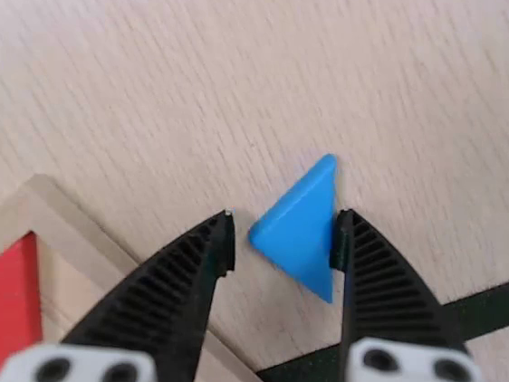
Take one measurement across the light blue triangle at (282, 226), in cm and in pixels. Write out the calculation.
Physical size ≈ 2.5 cm
Endpoints: (252, 225), (332, 228)
Apparent size = √((332 - 252)² + (228 - 225)²) = 80 px
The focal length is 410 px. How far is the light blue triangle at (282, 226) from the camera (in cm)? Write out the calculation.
Distance = focal length × physical size / apparent size = 410 × 2.5 / 80 = 12.8 cm
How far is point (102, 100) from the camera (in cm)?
11.5
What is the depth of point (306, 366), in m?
0.146
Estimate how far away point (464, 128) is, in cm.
12.4
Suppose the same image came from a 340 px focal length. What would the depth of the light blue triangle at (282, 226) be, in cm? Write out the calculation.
Distance = focal length × physical size / apparent size = 340 × 2.5 / 80 = 10.6 cm
